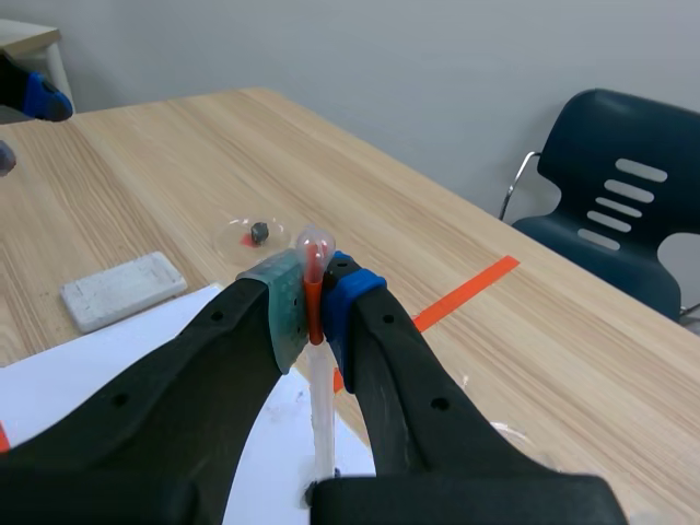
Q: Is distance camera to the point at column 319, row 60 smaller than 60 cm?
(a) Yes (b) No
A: b
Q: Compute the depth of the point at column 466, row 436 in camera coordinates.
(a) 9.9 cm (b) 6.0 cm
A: b
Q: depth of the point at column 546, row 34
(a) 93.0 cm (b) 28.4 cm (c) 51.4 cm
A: a
